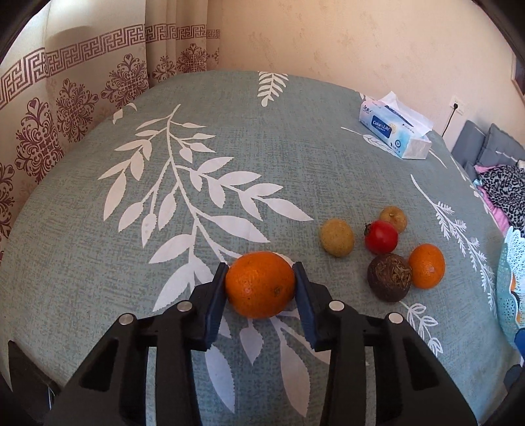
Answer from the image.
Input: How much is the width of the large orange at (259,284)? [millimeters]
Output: around 37 mm
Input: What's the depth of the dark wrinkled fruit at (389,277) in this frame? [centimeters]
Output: around 11.5 cm
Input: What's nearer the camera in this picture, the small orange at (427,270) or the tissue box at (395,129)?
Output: the small orange
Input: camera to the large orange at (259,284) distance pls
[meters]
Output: around 0.094 m
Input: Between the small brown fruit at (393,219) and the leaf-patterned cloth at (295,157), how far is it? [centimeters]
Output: around 12.0 cm
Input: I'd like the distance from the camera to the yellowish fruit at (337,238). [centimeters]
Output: around 13.3 cm
